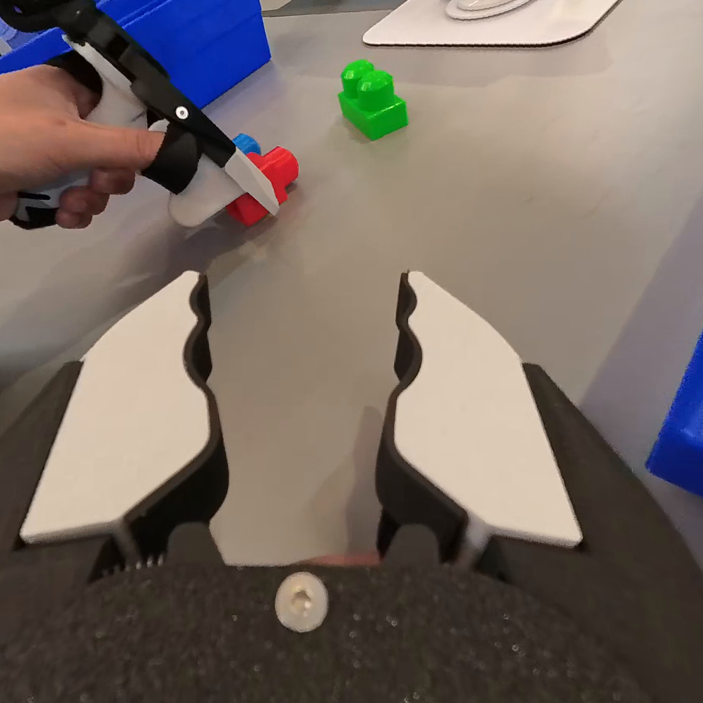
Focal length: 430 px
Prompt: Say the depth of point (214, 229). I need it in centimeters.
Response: Roughly 30.2 centimeters.

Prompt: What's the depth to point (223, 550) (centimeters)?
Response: Roughly 17.3 centimeters.

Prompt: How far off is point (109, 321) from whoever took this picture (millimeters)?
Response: Roughly 268 millimeters.

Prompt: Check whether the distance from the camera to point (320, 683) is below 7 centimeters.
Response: Yes.

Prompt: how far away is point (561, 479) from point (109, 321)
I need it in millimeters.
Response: Roughly 277 millimeters.

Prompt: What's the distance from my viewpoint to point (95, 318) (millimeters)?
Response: Roughly 273 millimeters.

